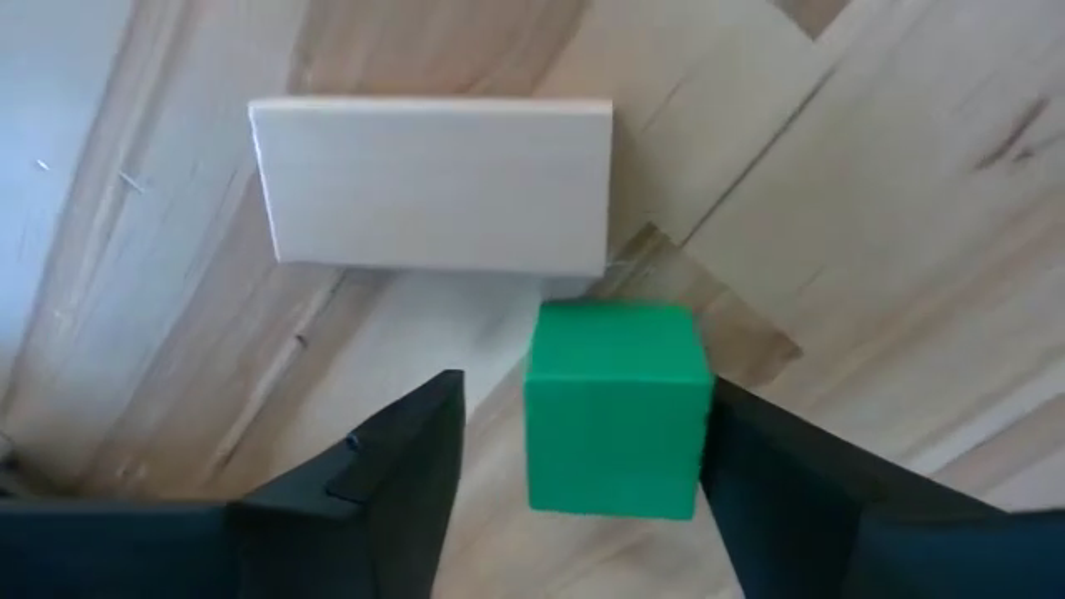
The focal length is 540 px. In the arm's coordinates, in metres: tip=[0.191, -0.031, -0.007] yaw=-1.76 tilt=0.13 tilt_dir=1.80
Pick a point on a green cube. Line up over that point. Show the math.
Green cube: at (619, 380)
Where the gripper would land: (585, 398)
Gap right in the image: about 0.006 m
Gap up in the image: about 0.015 m
Image right, in the arm's axes = (cos(yaw), sin(yaw)) = (cos(-1.76), sin(-1.76)) = (-0.188, -0.982)
Image up, in the arm's axes = (-sin(yaw), cos(yaw)) = (0.982, -0.188)
Move = gap right * image right + gap up * image up = 0.006 * (-0.188, -0.982) + 0.015 * (0.982, -0.188) = (0.014, -0.009) m
Goal = tip + move = (0.191, -0.031) + (0.014, -0.009) = (0.205, -0.040) m
Length of the move = sqrt(0.014^2 + (-0.009)^2) = 0.017 m
Lined up to begin with (within 0.02 m)? 0.017 < 0.02, so yes
